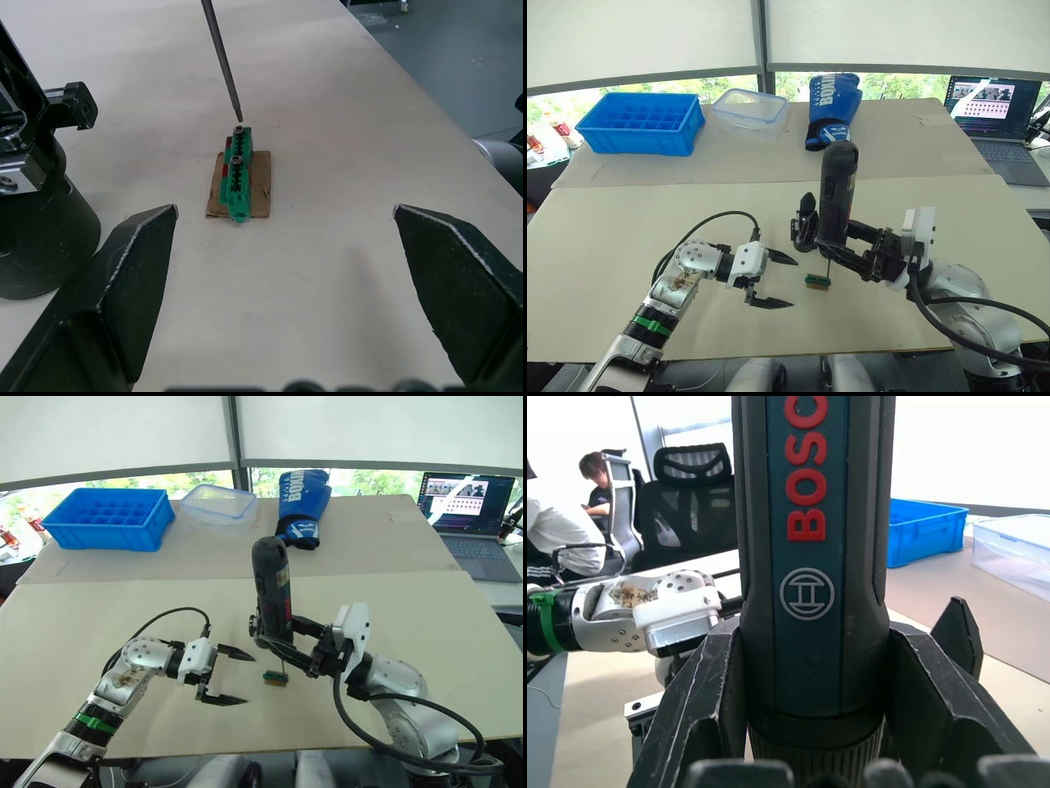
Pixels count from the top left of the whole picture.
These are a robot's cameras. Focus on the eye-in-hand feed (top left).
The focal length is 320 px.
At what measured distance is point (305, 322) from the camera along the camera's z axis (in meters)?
0.11

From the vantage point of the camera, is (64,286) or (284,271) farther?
(284,271)

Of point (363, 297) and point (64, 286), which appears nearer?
point (64, 286)

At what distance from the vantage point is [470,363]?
66 mm

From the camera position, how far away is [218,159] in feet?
0.53

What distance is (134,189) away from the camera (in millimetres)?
152

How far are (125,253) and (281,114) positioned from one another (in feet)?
0.46

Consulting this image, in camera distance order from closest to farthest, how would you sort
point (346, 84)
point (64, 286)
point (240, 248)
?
point (64, 286) < point (240, 248) < point (346, 84)

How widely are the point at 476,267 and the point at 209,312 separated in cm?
8.2

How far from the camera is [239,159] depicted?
0.456ft

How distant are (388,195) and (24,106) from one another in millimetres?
134

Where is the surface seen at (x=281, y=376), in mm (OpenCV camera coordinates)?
(6, 55, 98)

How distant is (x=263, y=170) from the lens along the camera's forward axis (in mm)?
154

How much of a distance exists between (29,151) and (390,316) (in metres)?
0.12

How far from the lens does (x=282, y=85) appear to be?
206 mm

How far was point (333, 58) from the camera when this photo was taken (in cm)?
22.6

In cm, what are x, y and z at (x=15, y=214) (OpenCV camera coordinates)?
(-7.3, 0.6, 9.5)

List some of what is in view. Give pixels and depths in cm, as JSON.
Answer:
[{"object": "small green block", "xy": [237, 176], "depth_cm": 14.1}]
